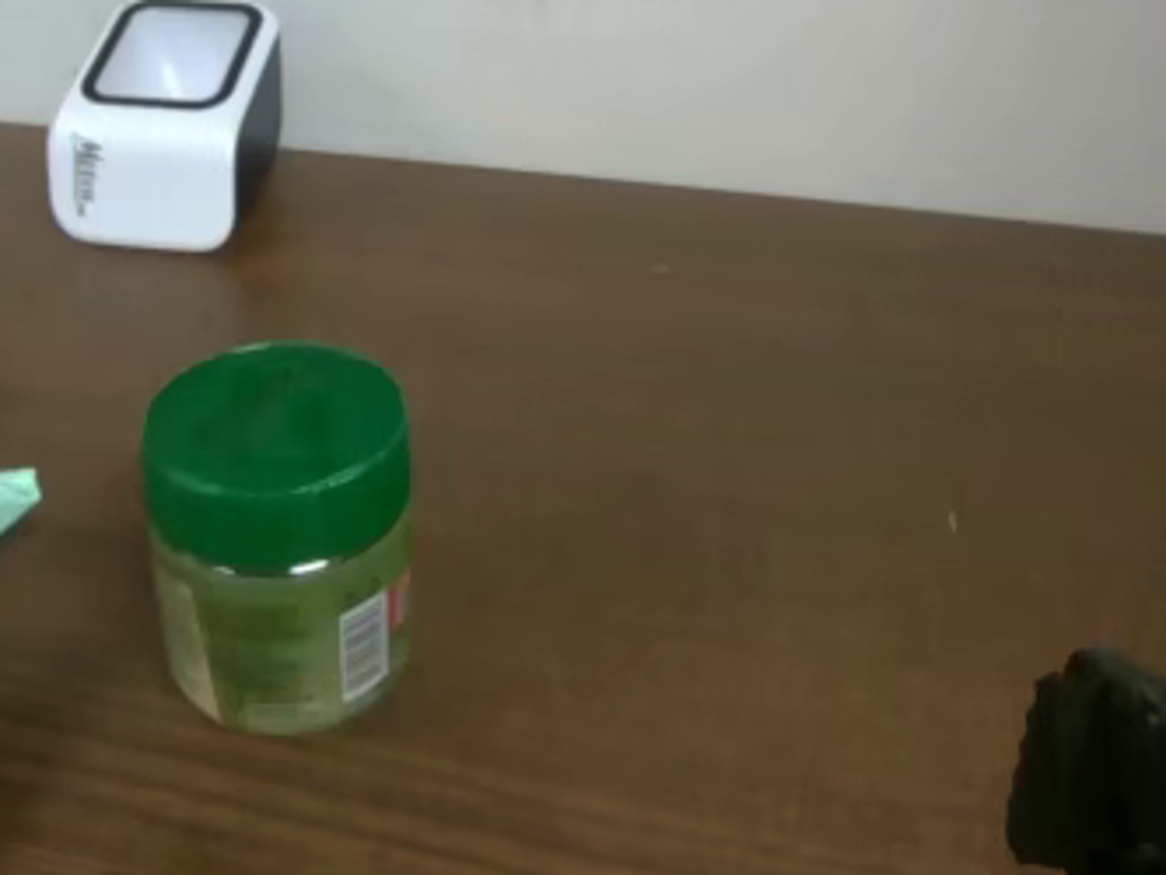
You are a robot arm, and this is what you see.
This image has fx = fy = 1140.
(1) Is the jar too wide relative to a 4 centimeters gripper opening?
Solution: yes
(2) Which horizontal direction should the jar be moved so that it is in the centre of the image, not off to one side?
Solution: right
